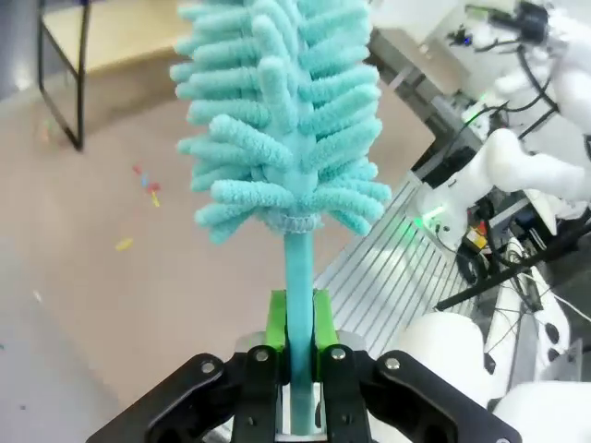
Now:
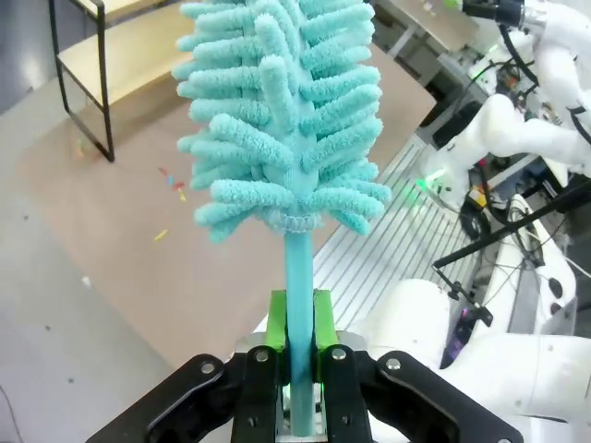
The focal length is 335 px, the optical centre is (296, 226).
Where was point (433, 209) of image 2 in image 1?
[430, 249]
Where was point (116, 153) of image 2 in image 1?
[87, 142]
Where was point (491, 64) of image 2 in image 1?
[485, 108]
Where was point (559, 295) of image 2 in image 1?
[555, 341]
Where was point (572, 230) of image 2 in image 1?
[554, 279]
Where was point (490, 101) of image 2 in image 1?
[495, 135]
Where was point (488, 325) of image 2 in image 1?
[491, 372]
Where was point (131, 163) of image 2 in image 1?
[101, 156]
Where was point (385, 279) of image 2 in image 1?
[381, 321]
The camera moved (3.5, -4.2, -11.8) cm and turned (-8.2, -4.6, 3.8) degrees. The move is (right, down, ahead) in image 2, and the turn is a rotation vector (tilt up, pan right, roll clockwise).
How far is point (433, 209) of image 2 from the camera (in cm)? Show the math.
In image 1: (430, 249)
Lens distortion: too large to triangulate
Depth by eye ≈ 109.4 cm
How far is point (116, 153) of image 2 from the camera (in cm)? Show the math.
In image 1: (87, 142)
Lens distortion: too large to triangulate
Depth by eye ≈ 60.8 cm
